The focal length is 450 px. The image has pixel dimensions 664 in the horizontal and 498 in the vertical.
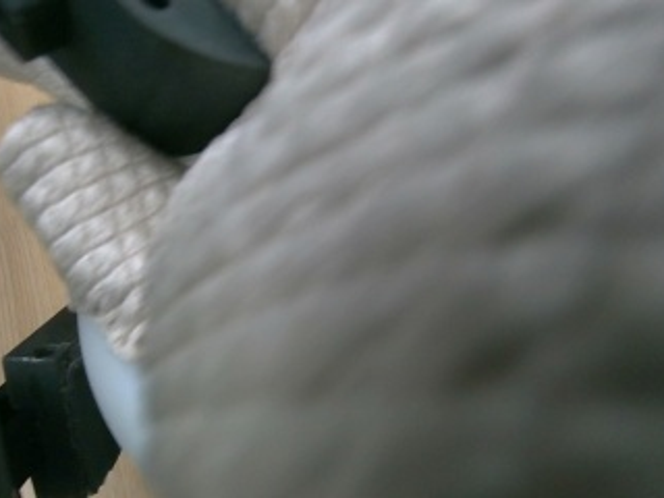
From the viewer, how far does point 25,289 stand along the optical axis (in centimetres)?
19.5

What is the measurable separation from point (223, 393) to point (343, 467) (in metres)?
0.013

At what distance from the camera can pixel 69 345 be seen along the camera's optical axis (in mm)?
71

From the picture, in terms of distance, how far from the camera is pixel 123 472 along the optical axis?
0.149 m

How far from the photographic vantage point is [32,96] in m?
0.287

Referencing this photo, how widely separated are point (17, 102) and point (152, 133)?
0.301 metres

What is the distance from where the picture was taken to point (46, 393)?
6.8cm

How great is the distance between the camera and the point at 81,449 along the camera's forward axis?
71 mm

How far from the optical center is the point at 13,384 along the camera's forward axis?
0.068 metres

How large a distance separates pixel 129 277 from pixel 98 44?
0.025 metres

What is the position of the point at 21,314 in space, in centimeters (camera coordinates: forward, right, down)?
(18.8, -13.1, 2.8)

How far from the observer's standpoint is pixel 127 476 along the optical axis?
0.149 metres

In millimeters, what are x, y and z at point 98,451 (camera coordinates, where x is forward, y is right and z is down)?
(74, -39, 34)

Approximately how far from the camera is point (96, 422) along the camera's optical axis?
0.242 feet

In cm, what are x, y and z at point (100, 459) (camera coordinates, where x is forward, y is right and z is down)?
(7.5, -3.9, 3.5)
